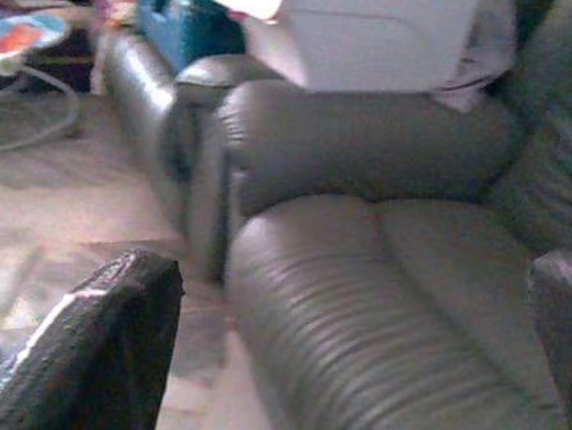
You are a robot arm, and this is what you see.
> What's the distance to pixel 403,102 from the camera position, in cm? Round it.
Approximately 95 cm
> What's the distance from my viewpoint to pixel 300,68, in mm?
Approximately 892 mm
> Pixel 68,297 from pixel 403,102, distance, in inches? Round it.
Approximately 36 in
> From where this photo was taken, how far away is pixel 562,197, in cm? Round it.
Approximately 84 cm
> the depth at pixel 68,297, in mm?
Approximately 77 mm
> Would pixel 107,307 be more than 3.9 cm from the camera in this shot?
Yes
